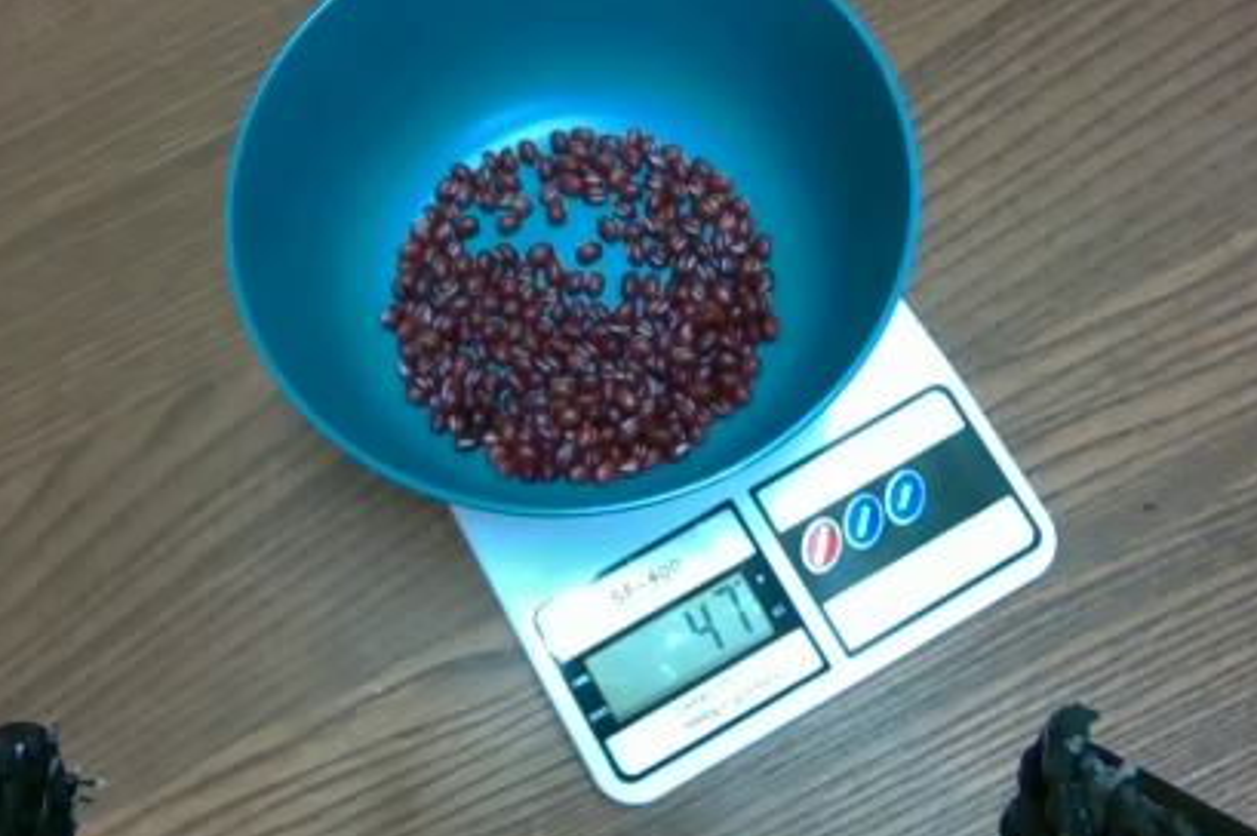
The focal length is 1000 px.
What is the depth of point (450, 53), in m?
0.292
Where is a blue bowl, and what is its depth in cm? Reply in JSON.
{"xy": [603, 13], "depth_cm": 29.0}
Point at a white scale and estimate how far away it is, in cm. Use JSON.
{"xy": [708, 610], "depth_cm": 28.9}
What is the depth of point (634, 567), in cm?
29.1
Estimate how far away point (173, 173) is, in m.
0.374
